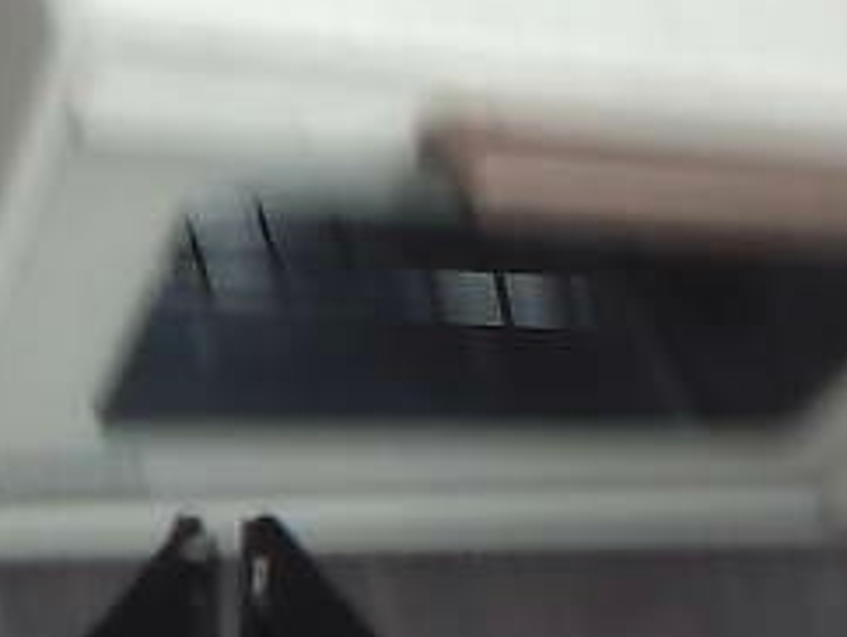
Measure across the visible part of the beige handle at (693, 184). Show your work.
Real size ≈ 1.9 cm
Opposite edges: (689, 236), (697, 152)
Size in pixels = sqrt((697 - 689)^2 + (236 - 152)^2) = 84 px
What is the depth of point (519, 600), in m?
0.49
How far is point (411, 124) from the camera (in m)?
0.33
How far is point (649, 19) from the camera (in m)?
0.35
